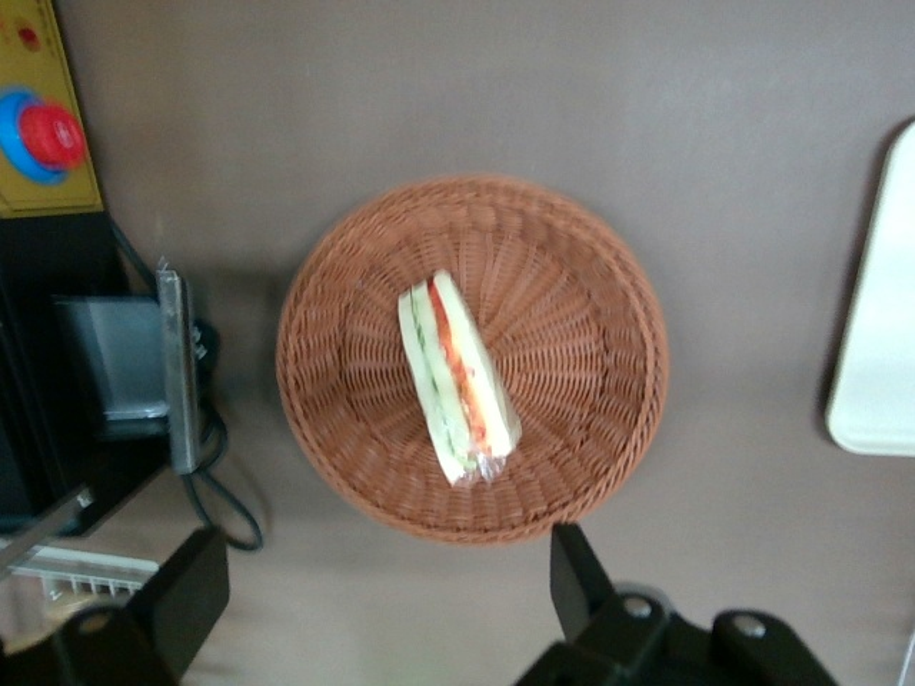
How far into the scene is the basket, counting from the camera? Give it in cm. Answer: 41.7
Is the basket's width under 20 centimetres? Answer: no
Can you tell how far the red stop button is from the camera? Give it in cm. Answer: 36.1
